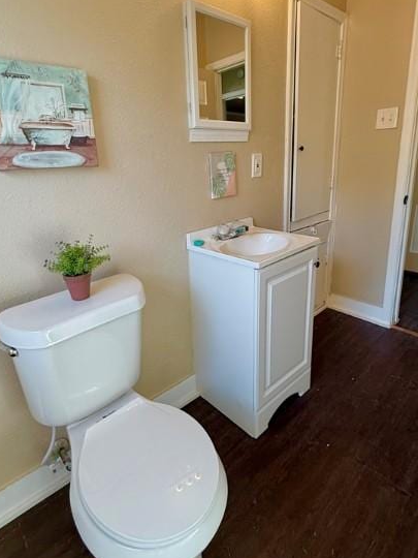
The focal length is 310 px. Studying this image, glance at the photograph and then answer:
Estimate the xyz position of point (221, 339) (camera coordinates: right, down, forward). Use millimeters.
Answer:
(54, 261, 1477)

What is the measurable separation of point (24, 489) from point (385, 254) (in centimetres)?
231

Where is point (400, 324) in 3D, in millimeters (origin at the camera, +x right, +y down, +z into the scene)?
(1354, 302, 2306)

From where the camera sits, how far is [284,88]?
1666 mm

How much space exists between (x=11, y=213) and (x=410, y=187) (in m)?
2.18

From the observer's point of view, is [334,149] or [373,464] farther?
[334,149]

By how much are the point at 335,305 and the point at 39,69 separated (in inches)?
94.9

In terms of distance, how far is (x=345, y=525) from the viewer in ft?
3.91

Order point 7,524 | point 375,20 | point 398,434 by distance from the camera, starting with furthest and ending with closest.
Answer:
1. point 375,20
2. point 398,434
3. point 7,524

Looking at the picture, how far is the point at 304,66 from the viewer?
5.60 feet

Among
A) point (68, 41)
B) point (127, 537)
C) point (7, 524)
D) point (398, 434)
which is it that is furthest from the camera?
point (398, 434)

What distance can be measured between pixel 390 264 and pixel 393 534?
1510mm

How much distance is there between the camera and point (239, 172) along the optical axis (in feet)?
5.25

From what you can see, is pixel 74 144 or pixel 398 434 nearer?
pixel 74 144

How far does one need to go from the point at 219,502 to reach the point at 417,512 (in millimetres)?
840

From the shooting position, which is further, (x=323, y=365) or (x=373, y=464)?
(x=323, y=365)

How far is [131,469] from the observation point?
876 millimetres

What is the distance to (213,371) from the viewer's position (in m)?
1.60

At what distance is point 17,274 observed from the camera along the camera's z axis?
1.02 meters

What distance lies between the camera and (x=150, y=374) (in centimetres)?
152

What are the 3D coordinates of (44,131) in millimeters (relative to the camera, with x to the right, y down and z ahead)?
(-519, -469, 931)

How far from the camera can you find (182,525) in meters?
0.77

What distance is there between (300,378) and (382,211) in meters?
1.27
